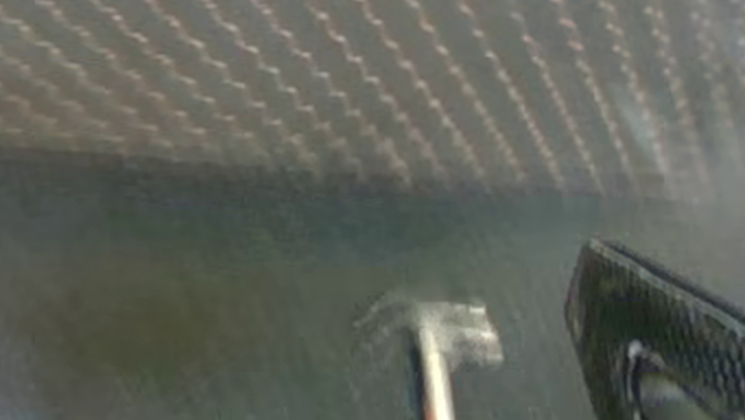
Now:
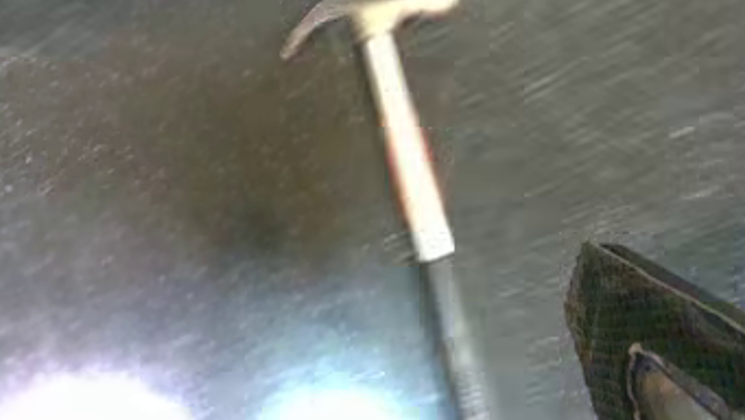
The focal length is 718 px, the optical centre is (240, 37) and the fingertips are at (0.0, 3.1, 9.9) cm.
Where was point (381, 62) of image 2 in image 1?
[435, 372]
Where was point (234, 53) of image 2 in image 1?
[310, 311]
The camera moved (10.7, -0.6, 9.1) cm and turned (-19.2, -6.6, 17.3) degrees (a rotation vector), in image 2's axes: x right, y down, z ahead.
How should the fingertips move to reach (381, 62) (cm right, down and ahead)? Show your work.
Same point in image 1: (435, 372)
Lens distortion: small
Corrected for the turn = (435, 372) rotated by (19.2, 6.6, -17.3) degrees = (561, 41)
Shift in x = 561 - 381 = 180 px
Pixels from centre = 561 - 240 = 321 px
Depth = (focal length * move right - pixels from centre * move ahead) / shift = (718 * 10.7 - 321 * 9.1) / 180 = (7682.6 - 2921.1) / 180 = 4761.5 / 180 = 26.5 cm
Right of the camera = (x - centre x) * depth / focal length = (381 - 240) * 26.5 / 718 = 5.2 cm
Down from the camera = (y - centre y) * depth / focal length = (62 - 37) * 26.5 / 718 = 0.9 cm
From the fingertips = (right, down, depth) - fingertips = (5.2, 0.9, 26.5) - (0.0, 3.1, 9.9) = (5.2, -2.2, 16.6) cm
Would the fingertips close on that exact spot? no
